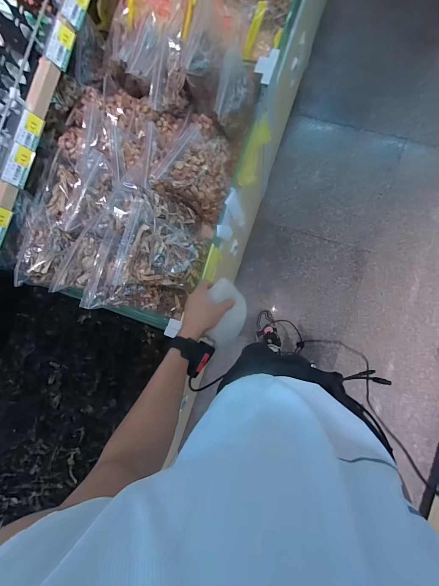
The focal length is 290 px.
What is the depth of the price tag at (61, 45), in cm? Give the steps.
Edges: (57, 18), (64, 72)
Physical size ≈ 11.2 cm
Size in the image = √((64 - 57)² + (72 - 18)²) = 54 px
Distance from the camera = focal length × physical size / size in the image = 290 × 11.2 / 54 = 60.1 cm
